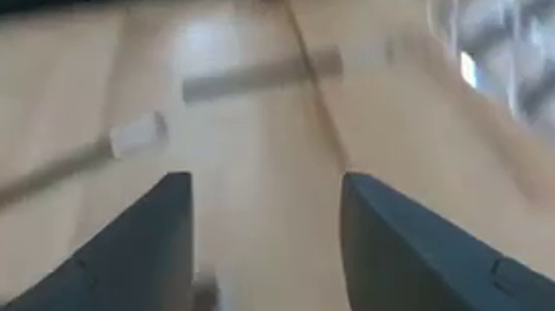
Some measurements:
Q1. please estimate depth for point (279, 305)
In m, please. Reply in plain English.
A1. The depth of point (279, 305) is 0.269 m.

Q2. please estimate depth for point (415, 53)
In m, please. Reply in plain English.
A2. The depth of point (415, 53) is 0.432 m.

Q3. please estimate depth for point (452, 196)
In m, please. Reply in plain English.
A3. The depth of point (452, 196) is 0.316 m.

